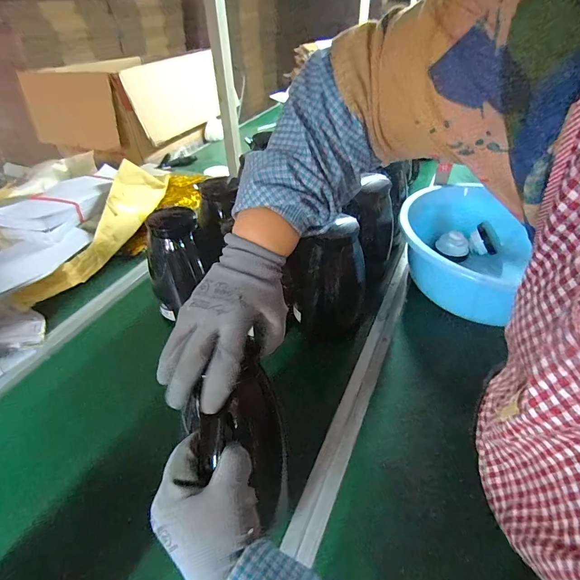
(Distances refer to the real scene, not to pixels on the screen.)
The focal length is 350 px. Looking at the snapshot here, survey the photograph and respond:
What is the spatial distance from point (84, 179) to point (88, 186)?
4.7 centimetres

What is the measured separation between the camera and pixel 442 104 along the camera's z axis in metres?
0.269

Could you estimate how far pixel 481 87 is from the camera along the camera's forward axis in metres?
0.241

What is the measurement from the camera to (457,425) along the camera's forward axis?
50.6 centimetres

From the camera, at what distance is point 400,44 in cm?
27.7

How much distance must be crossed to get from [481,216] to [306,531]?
0.729 meters

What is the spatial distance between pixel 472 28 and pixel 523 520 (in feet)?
1.206

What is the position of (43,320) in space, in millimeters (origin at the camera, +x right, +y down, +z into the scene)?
(-472, 58, 668)

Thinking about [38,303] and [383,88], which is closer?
[383,88]

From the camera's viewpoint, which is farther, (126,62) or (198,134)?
(126,62)

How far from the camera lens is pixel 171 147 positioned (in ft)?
4.139

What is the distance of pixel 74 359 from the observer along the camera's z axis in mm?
627

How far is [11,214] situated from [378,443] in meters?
0.804

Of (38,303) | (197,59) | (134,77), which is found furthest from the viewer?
(197,59)

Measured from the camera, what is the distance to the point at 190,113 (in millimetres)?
1323

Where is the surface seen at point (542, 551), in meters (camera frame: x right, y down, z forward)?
(0.178, 0.185, 0.246)

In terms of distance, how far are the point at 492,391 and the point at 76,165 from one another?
1.159m

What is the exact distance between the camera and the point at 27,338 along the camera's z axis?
632 millimetres

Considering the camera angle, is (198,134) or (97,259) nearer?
(97,259)

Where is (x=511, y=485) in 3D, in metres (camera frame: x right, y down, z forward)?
(0.196, 0.173, 0.309)

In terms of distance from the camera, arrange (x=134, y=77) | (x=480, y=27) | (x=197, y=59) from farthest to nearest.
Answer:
(x=197, y=59) → (x=134, y=77) → (x=480, y=27)

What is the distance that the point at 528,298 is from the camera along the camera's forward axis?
11.47 inches

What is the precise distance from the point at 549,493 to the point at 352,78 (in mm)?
368
